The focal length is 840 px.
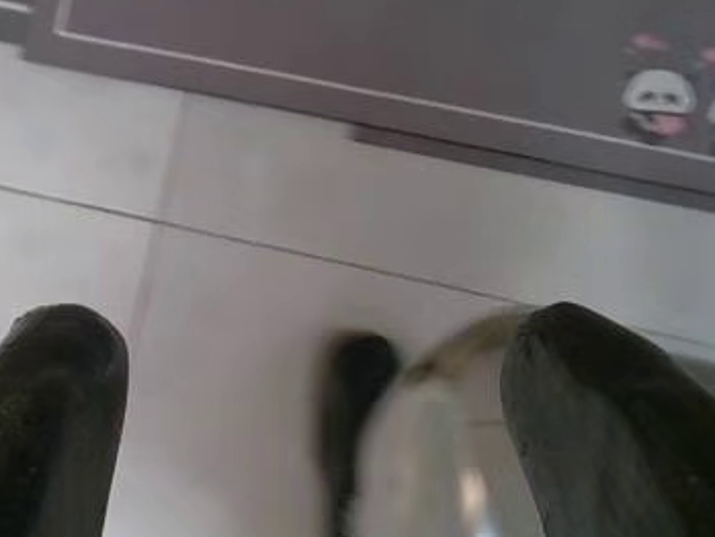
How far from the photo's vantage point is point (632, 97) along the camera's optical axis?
0.61 m

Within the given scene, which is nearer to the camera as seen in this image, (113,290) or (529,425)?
(529,425)

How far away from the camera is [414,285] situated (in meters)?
0.61

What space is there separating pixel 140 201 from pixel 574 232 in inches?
12.58

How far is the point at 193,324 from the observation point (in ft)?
1.98

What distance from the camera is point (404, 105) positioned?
0.61m

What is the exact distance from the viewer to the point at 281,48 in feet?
2.00

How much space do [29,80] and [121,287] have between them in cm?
17.4

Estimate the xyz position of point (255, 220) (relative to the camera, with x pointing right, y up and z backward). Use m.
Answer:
(-0.078, 0.036, -0.608)

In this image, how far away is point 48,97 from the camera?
1.975ft

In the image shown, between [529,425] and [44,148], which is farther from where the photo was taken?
[44,148]

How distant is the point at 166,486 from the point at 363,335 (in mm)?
186

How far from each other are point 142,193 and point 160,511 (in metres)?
0.24

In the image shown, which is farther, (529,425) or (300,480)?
(300,480)

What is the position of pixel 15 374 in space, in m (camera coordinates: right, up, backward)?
(-0.032, -0.010, -0.073)

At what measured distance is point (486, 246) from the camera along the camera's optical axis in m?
0.61

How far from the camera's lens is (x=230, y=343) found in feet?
1.98

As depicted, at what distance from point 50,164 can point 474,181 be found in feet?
1.04

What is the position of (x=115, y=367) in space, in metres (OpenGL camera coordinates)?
(-0.027, -0.011, -0.089)

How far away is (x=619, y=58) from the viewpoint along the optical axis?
2.005ft
